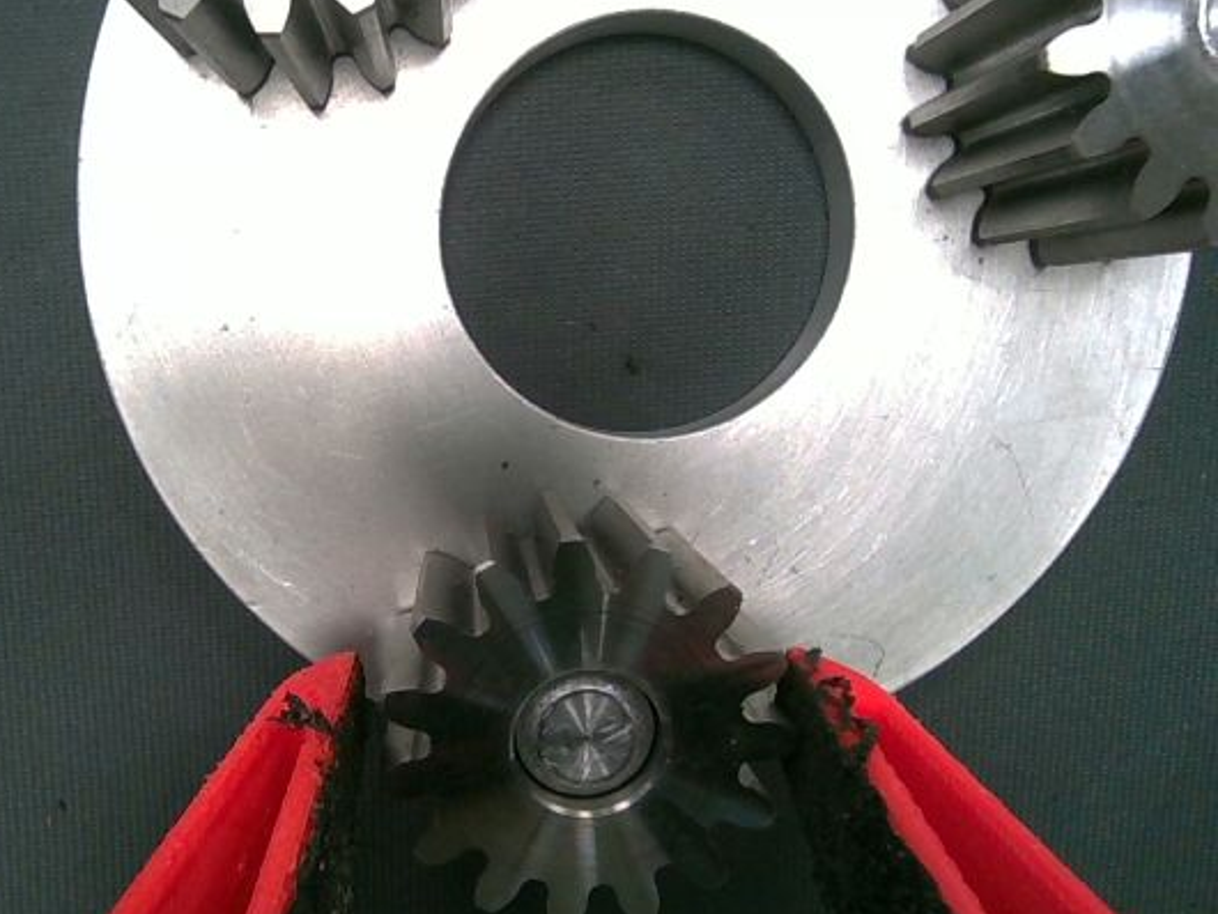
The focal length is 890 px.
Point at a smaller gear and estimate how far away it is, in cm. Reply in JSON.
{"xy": [587, 729], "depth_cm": 8.7}
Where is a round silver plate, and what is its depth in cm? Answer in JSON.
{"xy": [322, 423], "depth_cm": 10.6}
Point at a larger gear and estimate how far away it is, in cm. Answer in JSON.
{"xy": [1072, 47], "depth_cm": 7.8}
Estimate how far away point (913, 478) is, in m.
0.111
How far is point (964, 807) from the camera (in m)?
0.070
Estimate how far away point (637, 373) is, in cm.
11.3
